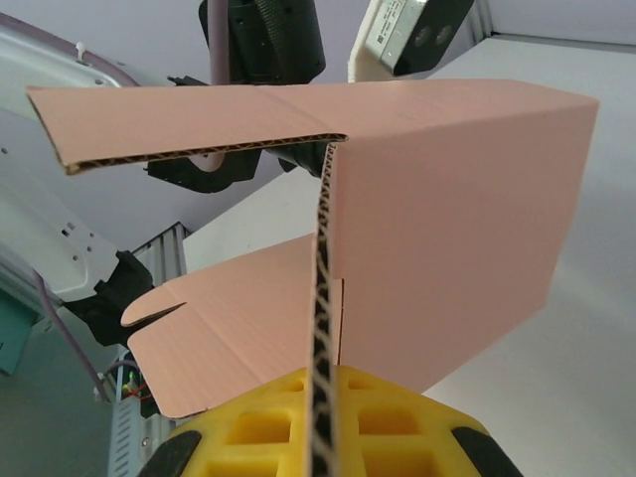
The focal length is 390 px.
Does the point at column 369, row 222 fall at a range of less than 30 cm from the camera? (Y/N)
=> Y.
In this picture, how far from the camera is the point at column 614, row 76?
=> The point at column 614, row 76 sits about 49.9 cm away.
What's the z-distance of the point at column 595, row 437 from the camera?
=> The depth is 25.8 cm.
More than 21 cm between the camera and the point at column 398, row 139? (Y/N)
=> N.
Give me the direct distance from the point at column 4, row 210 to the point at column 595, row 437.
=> It's about 51.4 cm.
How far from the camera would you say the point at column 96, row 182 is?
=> Approximately 69.2 cm.
